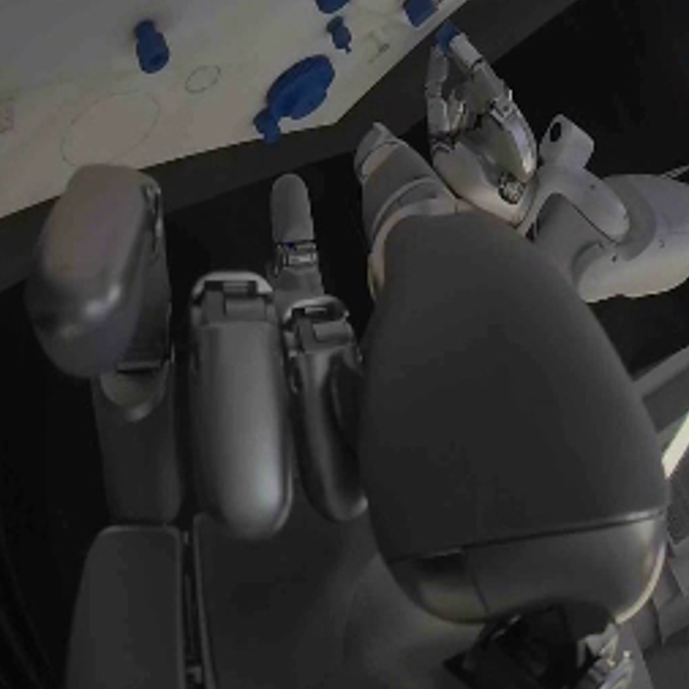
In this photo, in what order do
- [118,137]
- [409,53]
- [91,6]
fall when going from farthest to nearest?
[409,53] → [118,137] → [91,6]

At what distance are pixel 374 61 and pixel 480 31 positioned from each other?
0.208 metres

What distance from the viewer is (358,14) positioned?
0.224 meters

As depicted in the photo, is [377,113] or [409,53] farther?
[377,113]

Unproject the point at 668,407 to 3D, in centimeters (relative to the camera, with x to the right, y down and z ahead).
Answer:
(194.0, 41.0, 168.9)

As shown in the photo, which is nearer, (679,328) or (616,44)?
(616,44)

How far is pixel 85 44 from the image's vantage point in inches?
4.07

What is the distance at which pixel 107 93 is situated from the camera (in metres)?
0.153

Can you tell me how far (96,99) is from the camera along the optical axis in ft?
0.495

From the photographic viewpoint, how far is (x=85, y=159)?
18.9 cm

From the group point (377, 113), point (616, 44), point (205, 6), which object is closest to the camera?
point (205, 6)

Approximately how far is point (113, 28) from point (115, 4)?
1.1 centimetres

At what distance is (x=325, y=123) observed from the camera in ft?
1.378

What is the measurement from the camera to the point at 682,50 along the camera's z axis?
728 millimetres

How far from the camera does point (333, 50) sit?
257 millimetres

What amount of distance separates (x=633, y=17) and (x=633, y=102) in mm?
249

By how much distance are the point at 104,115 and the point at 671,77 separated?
155.5 cm

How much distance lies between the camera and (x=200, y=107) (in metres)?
0.225

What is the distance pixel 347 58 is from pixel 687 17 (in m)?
1.391

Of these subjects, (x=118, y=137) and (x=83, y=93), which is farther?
(x=118, y=137)

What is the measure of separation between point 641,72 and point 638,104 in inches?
3.87

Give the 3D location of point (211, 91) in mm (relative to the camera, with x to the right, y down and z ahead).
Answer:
(-94, -133, 214)

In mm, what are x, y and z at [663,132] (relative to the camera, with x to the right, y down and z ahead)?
(1140, -557, 883)
